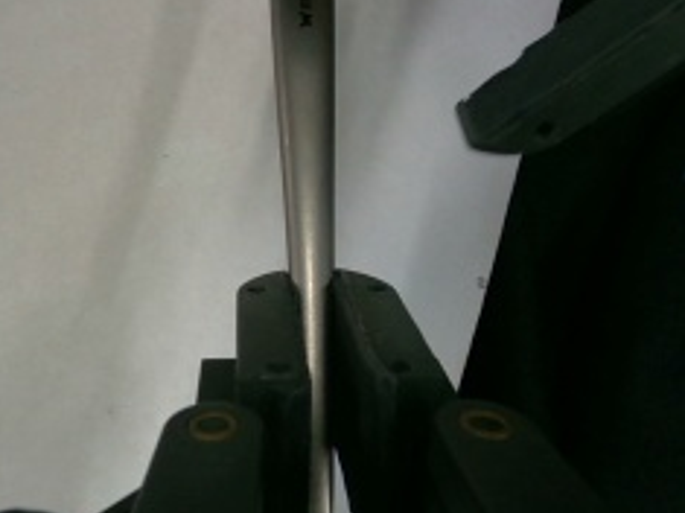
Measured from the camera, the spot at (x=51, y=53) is 16 cm away.
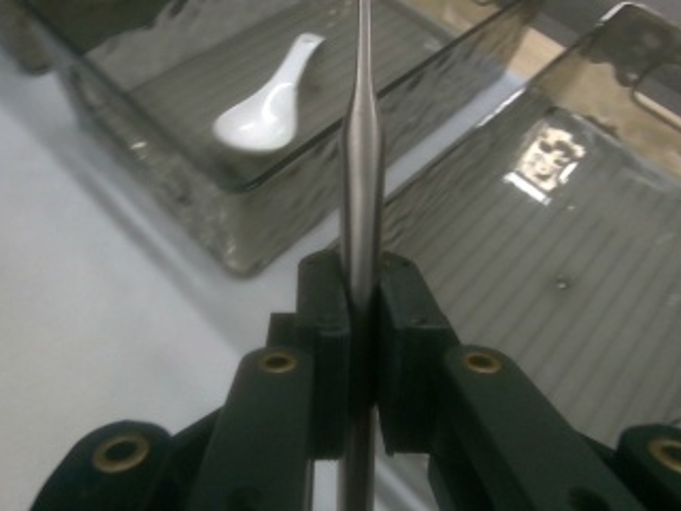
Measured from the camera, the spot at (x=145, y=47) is 27 cm away.
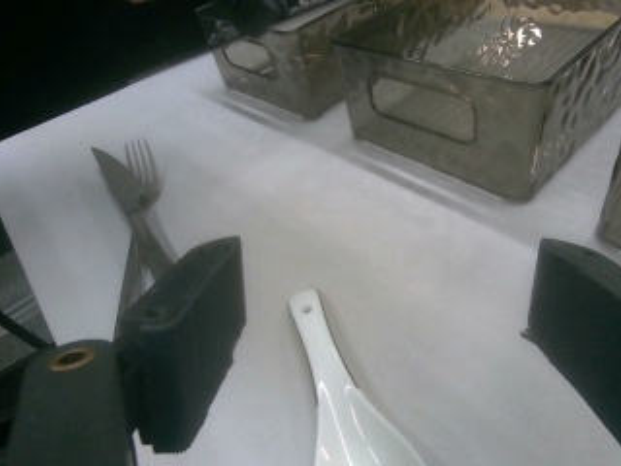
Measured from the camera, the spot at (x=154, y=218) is 32 cm away.
